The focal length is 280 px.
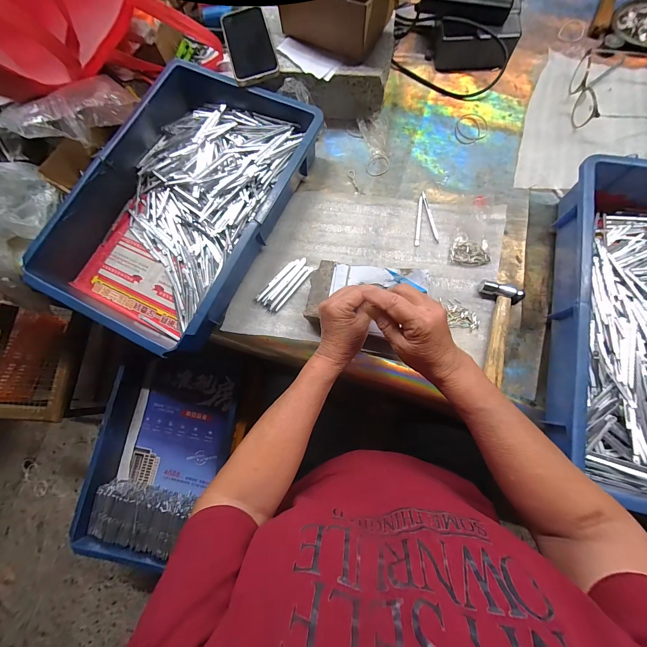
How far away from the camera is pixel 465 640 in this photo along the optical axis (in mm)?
154

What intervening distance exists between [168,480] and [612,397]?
817 millimetres

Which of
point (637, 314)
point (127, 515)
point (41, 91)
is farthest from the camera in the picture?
point (127, 515)

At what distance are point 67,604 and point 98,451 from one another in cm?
60.9

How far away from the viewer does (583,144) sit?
465mm

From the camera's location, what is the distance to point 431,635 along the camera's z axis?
158 mm

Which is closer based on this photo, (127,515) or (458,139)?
(458,139)

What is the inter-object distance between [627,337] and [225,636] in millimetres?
512

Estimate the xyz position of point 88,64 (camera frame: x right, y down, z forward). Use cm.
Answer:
(-38.0, -42.0, 45.3)

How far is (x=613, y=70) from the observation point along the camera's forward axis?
0.47 meters

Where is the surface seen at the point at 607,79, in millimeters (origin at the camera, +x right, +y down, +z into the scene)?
(481, -413, 474)

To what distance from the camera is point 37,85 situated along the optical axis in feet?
1.38

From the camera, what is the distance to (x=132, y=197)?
0.48 meters

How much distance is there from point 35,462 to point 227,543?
44.27 inches

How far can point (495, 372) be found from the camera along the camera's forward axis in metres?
0.38

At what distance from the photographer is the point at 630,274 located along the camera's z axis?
38.6 centimetres

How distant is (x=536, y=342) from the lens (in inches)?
15.82

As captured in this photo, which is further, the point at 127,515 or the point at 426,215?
the point at 127,515

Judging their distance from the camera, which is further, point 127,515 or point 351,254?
point 127,515

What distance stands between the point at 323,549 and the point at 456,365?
199 millimetres

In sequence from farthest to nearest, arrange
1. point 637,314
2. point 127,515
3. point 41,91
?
1. point 127,515
2. point 41,91
3. point 637,314

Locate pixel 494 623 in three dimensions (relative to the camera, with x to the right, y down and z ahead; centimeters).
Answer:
(10.1, 17.8, 16.5)

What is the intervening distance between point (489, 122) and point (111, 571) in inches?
57.00
